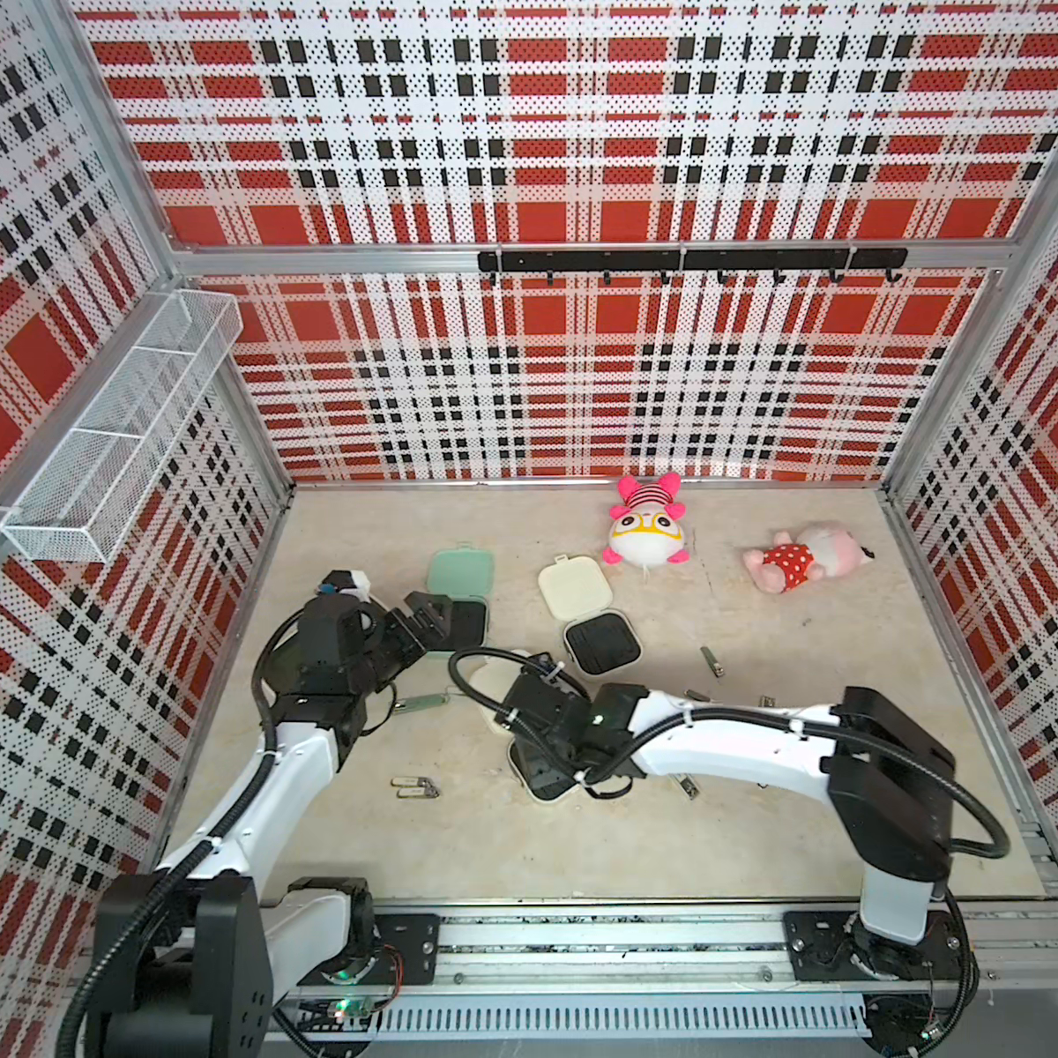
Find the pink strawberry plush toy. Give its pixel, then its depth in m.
(786, 566), 1.036 m
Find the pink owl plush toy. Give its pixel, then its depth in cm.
(646, 528), 106.5 cm
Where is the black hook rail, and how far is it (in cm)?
(606, 263), 90.0 cm
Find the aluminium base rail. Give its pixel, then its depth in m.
(458, 980), 0.734 m
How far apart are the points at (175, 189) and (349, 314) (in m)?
0.259
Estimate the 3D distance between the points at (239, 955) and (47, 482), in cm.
53.0
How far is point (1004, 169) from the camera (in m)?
0.845
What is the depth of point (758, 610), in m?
1.061
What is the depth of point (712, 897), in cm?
79.8
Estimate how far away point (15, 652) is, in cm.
67.0
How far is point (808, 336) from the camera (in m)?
1.044
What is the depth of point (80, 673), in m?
0.762
